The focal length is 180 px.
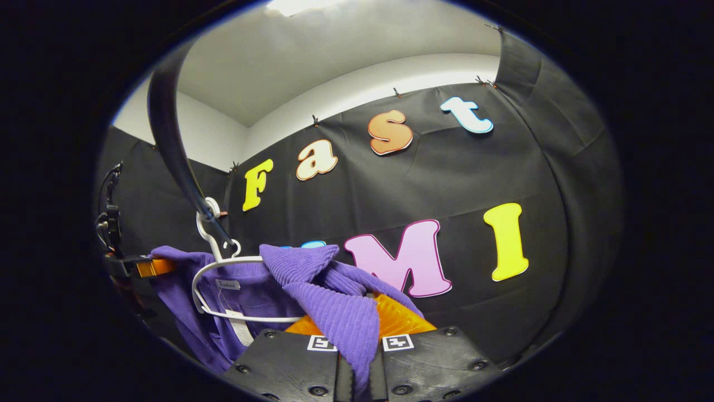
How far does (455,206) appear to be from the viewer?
52.6 centimetres

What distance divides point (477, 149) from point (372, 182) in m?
0.452

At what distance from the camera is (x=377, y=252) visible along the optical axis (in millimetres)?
575

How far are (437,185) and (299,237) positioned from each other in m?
0.596

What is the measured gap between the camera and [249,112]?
172.4 cm

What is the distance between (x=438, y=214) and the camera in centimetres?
54.2

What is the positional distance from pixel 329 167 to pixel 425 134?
44.8cm

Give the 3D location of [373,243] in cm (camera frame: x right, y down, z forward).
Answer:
(5.1, 14.7, 58.9)

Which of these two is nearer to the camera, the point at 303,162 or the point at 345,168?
the point at 345,168

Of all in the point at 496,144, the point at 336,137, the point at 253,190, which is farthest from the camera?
the point at 253,190

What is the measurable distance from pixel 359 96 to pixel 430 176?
127.0 centimetres

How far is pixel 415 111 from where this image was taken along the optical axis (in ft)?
2.293

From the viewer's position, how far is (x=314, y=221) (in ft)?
2.356

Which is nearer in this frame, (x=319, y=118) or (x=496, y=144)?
(x=496, y=144)

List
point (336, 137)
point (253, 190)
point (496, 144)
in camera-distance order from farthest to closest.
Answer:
point (253, 190)
point (336, 137)
point (496, 144)

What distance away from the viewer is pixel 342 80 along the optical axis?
5.111 feet

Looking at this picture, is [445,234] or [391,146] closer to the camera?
[445,234]

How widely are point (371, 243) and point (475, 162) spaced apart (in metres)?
0.509

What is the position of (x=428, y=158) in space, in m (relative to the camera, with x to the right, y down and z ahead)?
(0.266, -0.202, 0.618)

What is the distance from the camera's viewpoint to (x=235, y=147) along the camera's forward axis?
1683 millimetres

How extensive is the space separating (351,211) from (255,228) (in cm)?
57.0

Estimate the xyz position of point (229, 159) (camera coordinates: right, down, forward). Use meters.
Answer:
(-1.456, -0.588, 1.571)

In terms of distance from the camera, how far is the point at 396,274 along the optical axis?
52.7 centimetres
